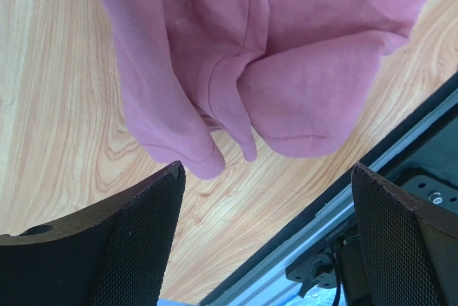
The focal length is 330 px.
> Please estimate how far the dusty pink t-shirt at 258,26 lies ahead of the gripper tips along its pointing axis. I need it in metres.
0.073 m.
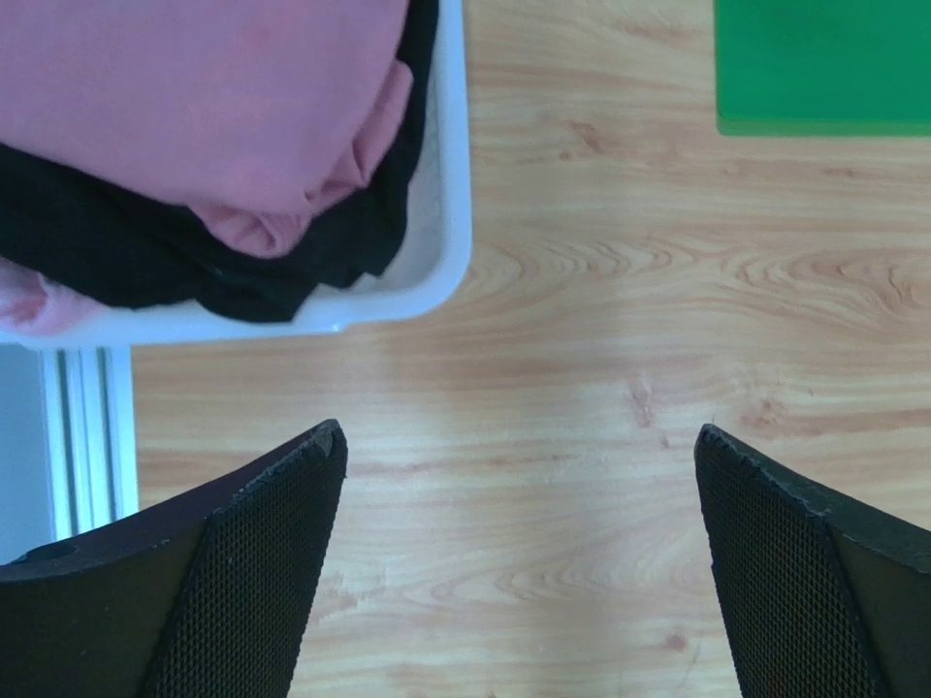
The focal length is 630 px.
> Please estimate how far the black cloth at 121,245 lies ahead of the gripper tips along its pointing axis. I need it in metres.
0.130 m.
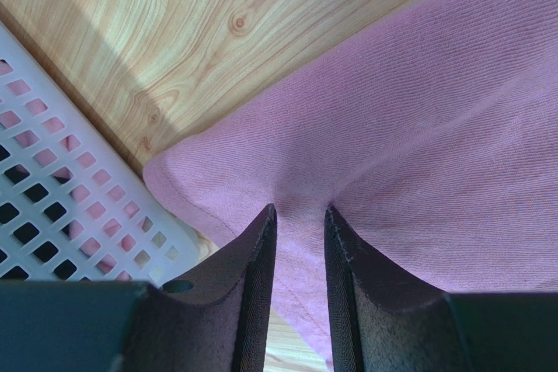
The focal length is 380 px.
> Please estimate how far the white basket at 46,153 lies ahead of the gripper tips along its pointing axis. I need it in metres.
0.027 m.
